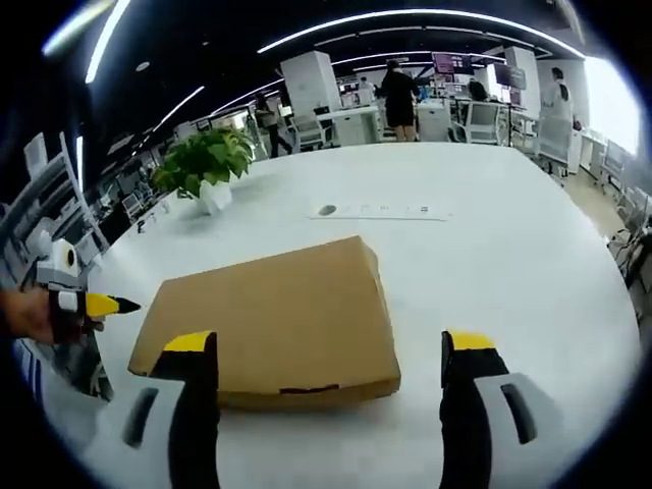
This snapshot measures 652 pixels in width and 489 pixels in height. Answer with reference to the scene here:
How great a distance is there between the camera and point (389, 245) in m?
0.346

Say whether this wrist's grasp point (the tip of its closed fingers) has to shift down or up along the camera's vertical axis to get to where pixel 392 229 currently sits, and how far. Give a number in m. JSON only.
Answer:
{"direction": "up", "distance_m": 0.075}

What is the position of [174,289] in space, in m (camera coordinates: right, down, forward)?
(-0.207, 0.067, 0.234)

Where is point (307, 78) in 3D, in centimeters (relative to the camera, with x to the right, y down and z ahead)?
(-49.5, -410.5, 430.1)

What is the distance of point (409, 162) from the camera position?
0.624m

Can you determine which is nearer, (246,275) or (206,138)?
(246,275)

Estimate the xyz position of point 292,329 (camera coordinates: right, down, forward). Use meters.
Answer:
(-0.026, 0.070, 0.157)

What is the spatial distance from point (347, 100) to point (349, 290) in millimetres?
5816

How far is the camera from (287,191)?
0.655 m

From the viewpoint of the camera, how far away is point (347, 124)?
278.0cm

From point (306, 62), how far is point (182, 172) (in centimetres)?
553.0

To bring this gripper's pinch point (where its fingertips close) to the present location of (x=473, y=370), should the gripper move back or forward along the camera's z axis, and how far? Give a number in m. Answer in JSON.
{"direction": "back", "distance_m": 0.071}

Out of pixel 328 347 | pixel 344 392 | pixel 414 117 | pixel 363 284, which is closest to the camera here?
pixel 344 392

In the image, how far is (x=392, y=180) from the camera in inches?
21.17

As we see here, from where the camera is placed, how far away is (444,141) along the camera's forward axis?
7.812ft

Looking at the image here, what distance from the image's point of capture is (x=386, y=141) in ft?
9.096

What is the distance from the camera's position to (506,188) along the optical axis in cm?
38.8

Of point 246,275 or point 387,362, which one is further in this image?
point 246,275

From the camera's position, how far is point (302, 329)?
6.10 inches

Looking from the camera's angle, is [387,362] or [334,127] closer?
[387,362]

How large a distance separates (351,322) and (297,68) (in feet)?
19.873

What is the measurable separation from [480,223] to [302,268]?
33.3 centimetres

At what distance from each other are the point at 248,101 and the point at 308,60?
2.103m

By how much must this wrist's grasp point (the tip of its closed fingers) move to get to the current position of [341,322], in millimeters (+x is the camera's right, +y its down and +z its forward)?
(0, 6, 25)

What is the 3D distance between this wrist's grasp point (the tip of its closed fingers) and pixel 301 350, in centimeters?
4.1

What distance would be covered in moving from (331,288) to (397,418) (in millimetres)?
147

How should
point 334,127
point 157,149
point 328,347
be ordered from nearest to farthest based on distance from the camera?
point 328,347
point 334,127
point 157,149
